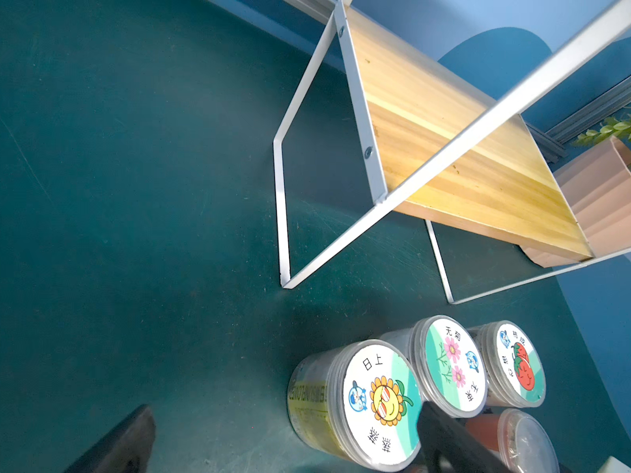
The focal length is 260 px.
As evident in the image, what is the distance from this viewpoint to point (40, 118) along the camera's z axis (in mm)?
220

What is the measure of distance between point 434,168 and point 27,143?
316 millimetres

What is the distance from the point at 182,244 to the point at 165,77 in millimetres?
204

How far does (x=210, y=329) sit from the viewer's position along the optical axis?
0.223 meters

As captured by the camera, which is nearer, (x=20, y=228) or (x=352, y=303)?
(x=20, y=228)

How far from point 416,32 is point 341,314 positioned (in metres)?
0.491

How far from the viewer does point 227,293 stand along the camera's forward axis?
0.245 m

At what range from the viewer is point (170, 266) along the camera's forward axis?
0.745 feet

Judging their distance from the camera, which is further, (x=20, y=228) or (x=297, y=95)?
(x=297, y=95)

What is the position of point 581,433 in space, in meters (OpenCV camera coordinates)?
(0.420, 0.294, 0.451)

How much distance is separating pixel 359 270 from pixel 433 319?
0.110 metres

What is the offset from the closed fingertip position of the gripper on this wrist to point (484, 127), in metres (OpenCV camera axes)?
(0.081, -0.099, 0.033)

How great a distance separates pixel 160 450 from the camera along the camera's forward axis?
172mm

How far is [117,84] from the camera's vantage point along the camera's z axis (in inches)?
10.76

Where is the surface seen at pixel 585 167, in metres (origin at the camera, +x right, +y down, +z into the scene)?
(0.457, -0.108, 0.517)

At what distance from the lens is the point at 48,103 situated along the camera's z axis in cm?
22.9

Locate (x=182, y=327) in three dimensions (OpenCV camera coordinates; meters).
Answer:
(-0.115, 0.073, 0.212)

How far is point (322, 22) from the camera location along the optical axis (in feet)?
1.402

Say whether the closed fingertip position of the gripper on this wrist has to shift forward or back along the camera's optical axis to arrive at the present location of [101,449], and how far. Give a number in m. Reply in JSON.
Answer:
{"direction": "back", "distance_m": 0.027}

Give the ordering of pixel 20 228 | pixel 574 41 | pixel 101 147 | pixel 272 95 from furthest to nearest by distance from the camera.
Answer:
pixel 272 95 > pixel 101 147 > pixel 20 228 > pixel 574 41

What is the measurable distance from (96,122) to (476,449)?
34.7 centimetres

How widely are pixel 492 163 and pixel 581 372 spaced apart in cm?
51.0

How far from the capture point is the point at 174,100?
0.995 feet

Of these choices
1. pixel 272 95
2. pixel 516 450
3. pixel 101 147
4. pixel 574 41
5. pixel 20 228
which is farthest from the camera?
pixel 272 95

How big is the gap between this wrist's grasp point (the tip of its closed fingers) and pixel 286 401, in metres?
0.166

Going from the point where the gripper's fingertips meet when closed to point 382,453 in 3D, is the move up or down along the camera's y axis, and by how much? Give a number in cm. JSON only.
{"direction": "down", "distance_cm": 7.9}

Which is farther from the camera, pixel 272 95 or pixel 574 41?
pixel 272 95
